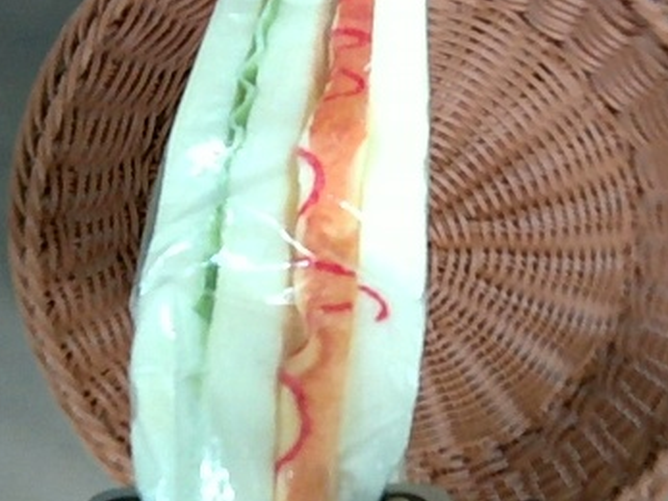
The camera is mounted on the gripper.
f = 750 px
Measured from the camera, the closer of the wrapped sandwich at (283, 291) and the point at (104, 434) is the wrapped sandwich at (283, 291).
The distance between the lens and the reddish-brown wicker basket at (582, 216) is 30.4 cm.
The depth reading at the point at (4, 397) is 39.4 cm.
